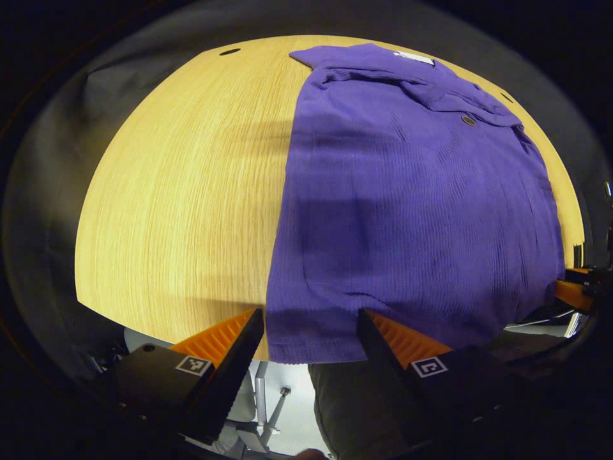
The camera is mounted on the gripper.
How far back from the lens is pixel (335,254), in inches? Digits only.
5.8
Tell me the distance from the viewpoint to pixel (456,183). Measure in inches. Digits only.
6.0
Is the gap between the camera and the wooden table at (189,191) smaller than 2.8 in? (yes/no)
no
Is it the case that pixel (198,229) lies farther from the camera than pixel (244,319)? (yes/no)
yes
